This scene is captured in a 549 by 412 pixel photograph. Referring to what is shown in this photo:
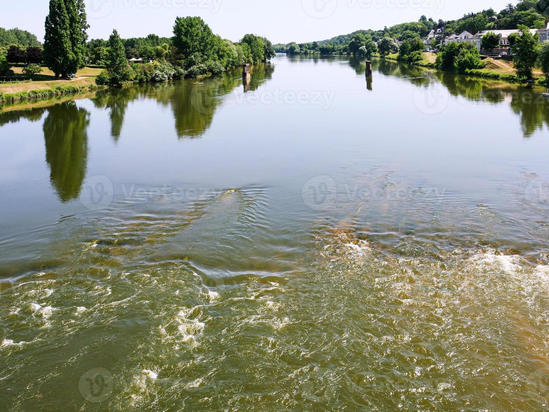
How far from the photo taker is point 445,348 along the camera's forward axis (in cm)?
891

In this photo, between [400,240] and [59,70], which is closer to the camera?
[400,240]

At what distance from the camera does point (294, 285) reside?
37.0 feet

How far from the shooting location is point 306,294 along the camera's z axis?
35.6ft

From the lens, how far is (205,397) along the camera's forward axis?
26.3ft

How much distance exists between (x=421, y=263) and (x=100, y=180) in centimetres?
1411

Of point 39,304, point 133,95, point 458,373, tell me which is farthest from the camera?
point 133,95

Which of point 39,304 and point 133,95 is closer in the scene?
point 39,304

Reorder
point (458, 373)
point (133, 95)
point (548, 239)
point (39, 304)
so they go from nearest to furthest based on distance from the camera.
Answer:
point (458, 373), point (39, 304), point (548, 239), point (133, 95)

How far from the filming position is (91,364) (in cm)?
883

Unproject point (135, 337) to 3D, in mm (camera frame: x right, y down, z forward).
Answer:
(-2655, 2514, 9495)

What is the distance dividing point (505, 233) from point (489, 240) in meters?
0.82

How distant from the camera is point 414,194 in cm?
1756

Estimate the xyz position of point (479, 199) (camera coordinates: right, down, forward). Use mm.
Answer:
(7080, -209, 16672)

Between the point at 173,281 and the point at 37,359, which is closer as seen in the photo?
the point at 37,359

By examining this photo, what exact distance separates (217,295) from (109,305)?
2.29 meters

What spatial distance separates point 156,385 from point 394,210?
9.98m

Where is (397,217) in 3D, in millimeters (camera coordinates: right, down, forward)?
(3858, 349, 15251)

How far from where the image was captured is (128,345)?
9.29m

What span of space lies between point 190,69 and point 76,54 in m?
19.5

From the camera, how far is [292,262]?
491 inches

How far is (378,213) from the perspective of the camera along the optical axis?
1563 centimetres

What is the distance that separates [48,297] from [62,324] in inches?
52.9
